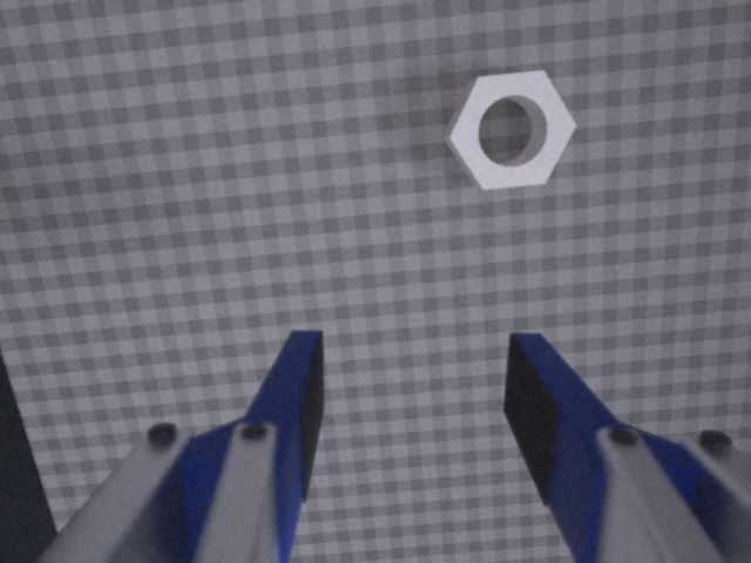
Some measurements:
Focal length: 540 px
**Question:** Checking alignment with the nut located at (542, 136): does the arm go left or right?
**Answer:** Hmm, right.

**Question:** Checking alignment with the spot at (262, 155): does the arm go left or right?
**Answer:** Hmm, left.

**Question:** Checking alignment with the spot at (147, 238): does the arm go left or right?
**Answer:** Hmm, left.

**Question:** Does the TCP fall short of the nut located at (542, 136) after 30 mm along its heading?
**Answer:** Yep.

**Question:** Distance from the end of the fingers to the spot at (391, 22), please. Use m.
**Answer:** 0.131 m from the fingertips.

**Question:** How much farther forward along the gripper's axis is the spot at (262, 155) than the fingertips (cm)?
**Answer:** Approximately 8.5 cm.

